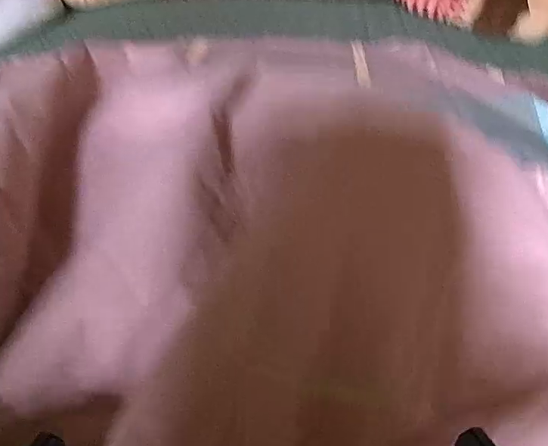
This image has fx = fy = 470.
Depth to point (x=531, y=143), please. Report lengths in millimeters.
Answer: roughly 417 millimeters
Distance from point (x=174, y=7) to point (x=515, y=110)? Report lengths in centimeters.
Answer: roughly 61 centimeters
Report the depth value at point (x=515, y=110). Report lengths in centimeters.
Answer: roughly 46 centimeters
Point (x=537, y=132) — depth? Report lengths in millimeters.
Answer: roughly 434 millimeters
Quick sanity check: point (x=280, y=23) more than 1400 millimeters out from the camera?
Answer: no
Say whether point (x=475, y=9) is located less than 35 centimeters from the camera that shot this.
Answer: no
